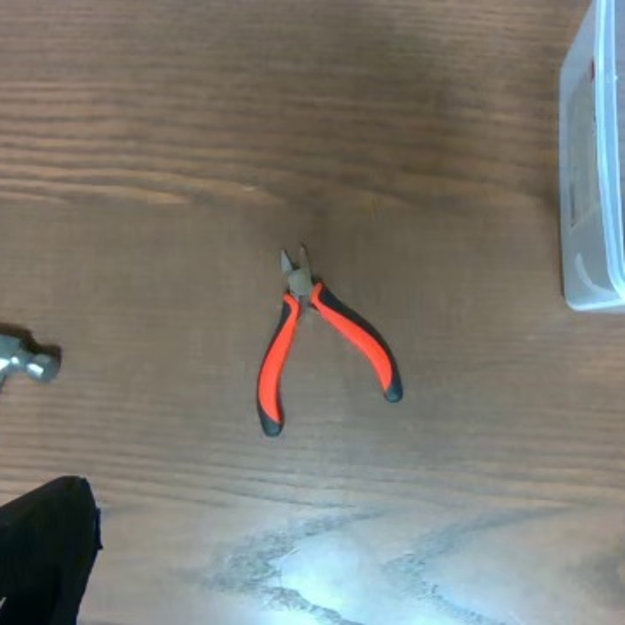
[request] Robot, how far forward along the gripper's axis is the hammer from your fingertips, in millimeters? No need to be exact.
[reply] 204
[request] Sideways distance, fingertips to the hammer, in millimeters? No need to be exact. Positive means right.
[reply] -207
